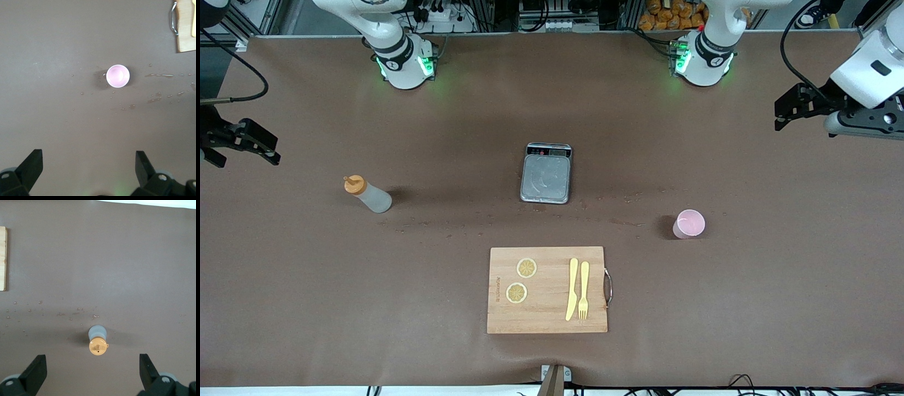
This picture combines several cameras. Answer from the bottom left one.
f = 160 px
Operator: What is the remaining forward travel for the fingers to reach the sauce bottle @ column 97, row 342?
Robot: 293 millimetres.
